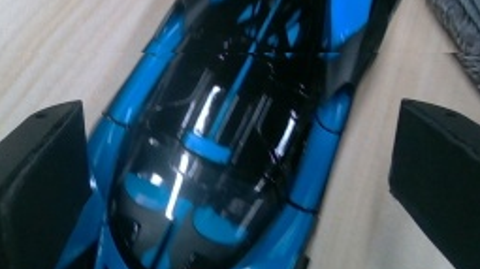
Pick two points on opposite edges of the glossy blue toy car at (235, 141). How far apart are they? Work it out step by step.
True size ≈ 5.9 cm
Opposite edges: (116, 95), (326, 177)
Size in the image = √((326 - 116)² + (177 - 95)²) = 225 px
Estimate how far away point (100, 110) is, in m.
0.140
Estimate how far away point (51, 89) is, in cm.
14.2
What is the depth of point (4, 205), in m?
0.063
